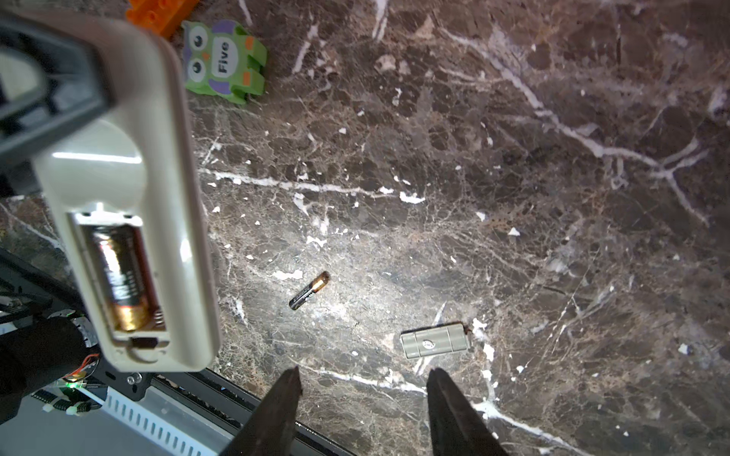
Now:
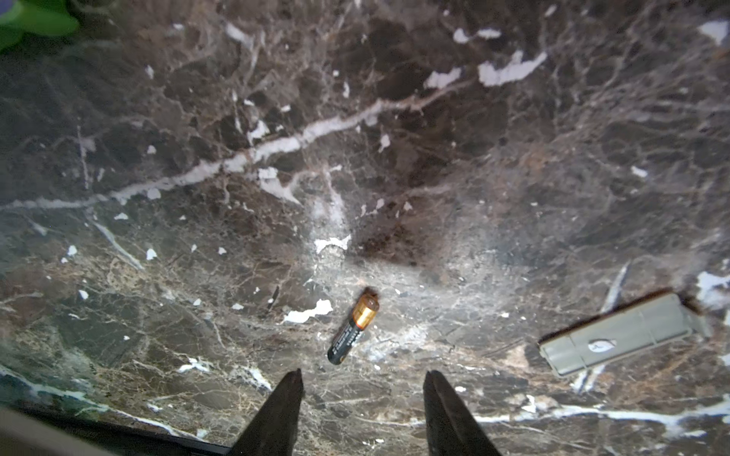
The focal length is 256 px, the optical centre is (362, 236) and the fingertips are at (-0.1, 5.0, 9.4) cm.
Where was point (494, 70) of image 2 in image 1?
[406, 195]
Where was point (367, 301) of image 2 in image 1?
[322, 277]
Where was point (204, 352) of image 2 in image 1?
[213, 279]
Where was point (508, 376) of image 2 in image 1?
[382, 352]
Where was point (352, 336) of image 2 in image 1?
[308, 293]
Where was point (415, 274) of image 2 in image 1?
[350, 272]
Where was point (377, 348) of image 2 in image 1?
[317, 310]
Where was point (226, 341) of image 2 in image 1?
[231, 276]
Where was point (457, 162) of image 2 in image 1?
[383, 226]
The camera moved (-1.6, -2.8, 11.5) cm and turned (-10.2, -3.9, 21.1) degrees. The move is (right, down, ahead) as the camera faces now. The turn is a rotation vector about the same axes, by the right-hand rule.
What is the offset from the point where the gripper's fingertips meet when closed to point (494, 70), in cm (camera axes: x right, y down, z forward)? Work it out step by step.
In image 1: (406, 195)
Lens distortion: small
With the camera's turn undone = (406, 195) rotated by (10.2, 3.9, -21.1) degrees = (399, 129)
Disparity in x = 399 - 494 = -95 px
Pixels from centre = 399 - 362 = 37 px
Depth = (focal length · move right - pixels from centre · move ahead) / disparity = (256 · (-1.6) - 37 · 11.5) / (-95) = (-409.6 - 425.5) / (-95) = -835.1 / (-95) = 8.8 cm
Right of the camera ≈ 4.6 cm
Down from the camera ≈ -5.4 cm
Offset = (right, down, depth) - fingertips = (4.6, -5.4, 8.8) - (-0.1, 5.0, 9.4) = (4.7, -10.4, -0.6) cm
If I closed now, would that point be between the fingertips? no
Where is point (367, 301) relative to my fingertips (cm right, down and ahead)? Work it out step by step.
In image 1: (322, 277)
Lens distortion: small
With the camera's turn undone = (322, 277) rotated by (10.2, 3.9, -21.1) degrees = (349, 240)
Disparity in y = 240 - 301 = -61 px
Pixels from centre = 240 - 236 = 4 px
Depth = (focal length · move down - pixels from centre · move ahead) / disparity = (256 · (-2.8) - 4 · 11.5) / (-61) = (-716.8 - 46) / (-61) = -762.8 / (-61) = 12.5 cm
Right of the camera ≈ 0.2 cm
Down from the camera ≈ 3.0 cm
Offset = (right, down, depth) - fingertips = (0.2, 3.0, 12.5) - (-0.1, 5.0, 9.4) = (0.3, -2.0, 3.1) cm
If I closed now, would that point be between the fingertips? no
